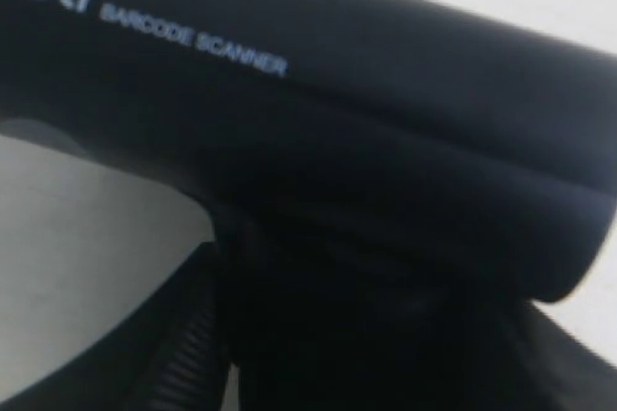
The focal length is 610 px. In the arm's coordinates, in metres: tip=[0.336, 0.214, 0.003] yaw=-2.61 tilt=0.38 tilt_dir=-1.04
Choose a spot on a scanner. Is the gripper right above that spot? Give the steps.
Scanner: at (312, 118)
Where the gripper would land: (332, 279)
Offset right in the picture ≈ -0.005 m
Offset up in the picture ≈ 0.032 m
Picture right, in the arm's axes = (cos(yaw), sin(yaw)) = (cos(-2.61), sin(-2.61)) = (-0.862, -0.507)
Picture up, in the arm's axes = (-sin(yaw), cos(yaw)) = (0.507, -0.862)
Move = offset right * picture right + offset up * picture up = -0.005 * (-0.862, -0.507) + 0.032 * (0.507, -0.862) = (0.021, -0.025) m
Target = tip + move = (0.336, 0.214) + (0.021, -0.025) = (0.357, 0.189) m
Distance to move = sqrt(0.021^2 + (-0.025)^2) = 0.033 m
Lined up (within 0.02 m)? 0.033 >= 0.02, so no
